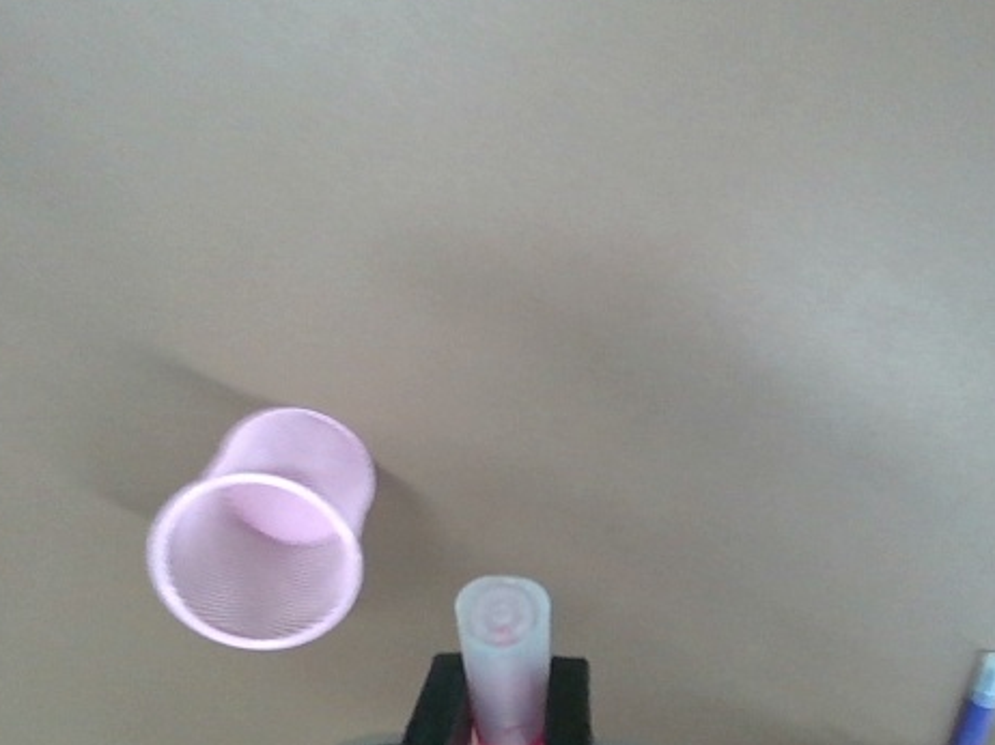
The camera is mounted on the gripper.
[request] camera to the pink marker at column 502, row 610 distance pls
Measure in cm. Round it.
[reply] About 14cm
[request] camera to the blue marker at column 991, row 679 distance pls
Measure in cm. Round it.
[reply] About 55cm
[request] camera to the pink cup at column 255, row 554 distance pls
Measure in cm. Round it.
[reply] About 44cm
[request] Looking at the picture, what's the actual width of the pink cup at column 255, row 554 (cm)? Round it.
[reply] About 9cm
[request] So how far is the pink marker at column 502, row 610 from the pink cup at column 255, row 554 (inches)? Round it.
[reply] About 14in
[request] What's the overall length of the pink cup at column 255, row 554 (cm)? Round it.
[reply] About 12cm
